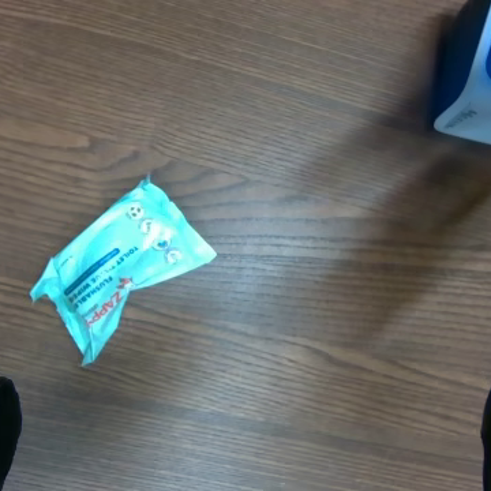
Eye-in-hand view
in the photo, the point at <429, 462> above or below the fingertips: below
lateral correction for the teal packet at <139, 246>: 0.076 meters left
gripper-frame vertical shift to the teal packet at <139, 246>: 0.072 meters down
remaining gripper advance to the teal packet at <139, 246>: 0.224 meters
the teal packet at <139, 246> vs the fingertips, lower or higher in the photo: higher
